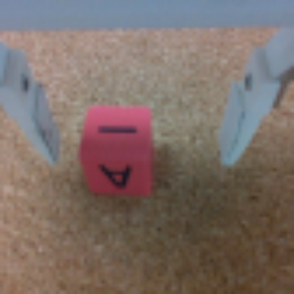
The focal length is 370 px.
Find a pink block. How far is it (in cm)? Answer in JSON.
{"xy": [117, 155], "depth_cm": 17.9}
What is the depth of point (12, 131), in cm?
23.8
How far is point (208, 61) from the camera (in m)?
0.273
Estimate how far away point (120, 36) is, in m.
0.295
